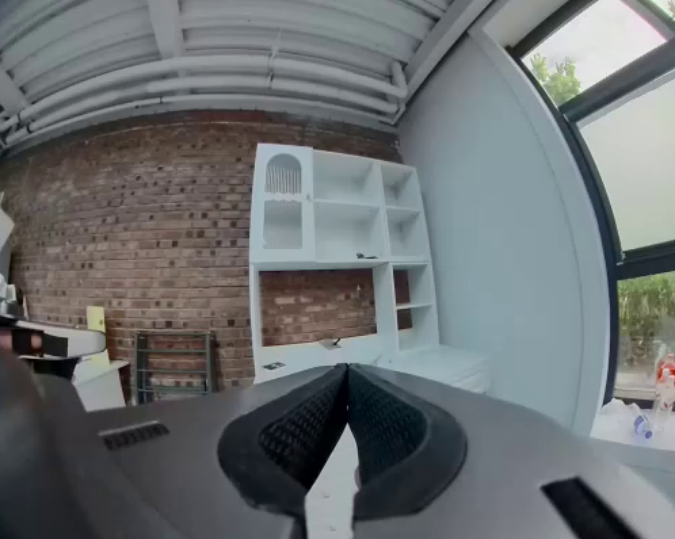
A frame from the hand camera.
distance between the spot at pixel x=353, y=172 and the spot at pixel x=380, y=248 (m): 0.56
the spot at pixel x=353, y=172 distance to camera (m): 1.27
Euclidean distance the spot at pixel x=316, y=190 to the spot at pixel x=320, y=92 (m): 0.76
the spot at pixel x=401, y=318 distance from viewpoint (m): 1.34
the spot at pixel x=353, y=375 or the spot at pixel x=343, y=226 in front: spot at pixel x=353, y=375
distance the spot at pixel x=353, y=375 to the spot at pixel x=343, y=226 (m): 1.25
